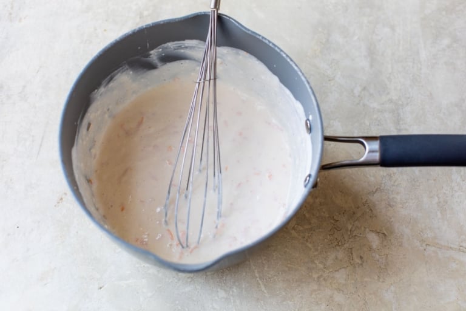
**What is the distance between the camera and the pan interior? Roughly is fine. Say it as you would aloud.**
fifty-three centimetres

**For a two-finger grasp, how wide is the pan interior? Roughly is fine. Say it as you would aloud.**
sixteen centimetres

**What is the longest dimension of the whisk wire? Roughly is fine. Say it as you would aloud.**
seventeen centimetres

